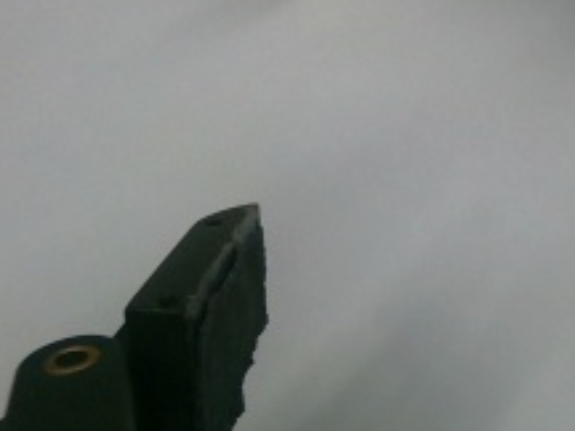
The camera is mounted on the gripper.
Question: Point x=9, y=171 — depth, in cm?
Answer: Approximately 20.6 centimetres.

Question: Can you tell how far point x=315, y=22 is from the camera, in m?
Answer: Approximately 0.245 metres.

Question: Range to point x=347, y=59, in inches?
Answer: Approximately 9.2 inches.

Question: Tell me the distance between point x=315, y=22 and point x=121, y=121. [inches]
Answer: Approximately 3.5 inches.

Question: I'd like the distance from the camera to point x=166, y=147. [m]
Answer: Approximately 0.211 metres.

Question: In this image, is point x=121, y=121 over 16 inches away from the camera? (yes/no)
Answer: No.

